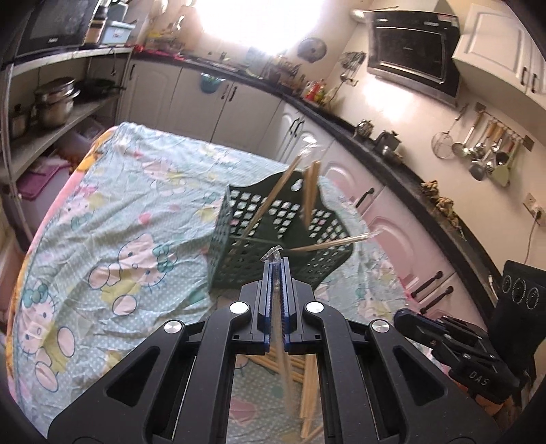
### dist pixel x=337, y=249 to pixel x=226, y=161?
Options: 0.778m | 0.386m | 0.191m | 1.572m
0.386m

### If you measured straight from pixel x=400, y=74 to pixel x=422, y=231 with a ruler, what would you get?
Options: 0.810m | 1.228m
1.228m

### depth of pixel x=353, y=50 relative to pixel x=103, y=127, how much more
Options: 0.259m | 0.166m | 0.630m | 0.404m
0.630m

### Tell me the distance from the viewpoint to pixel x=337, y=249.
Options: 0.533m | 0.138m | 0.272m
0.272m

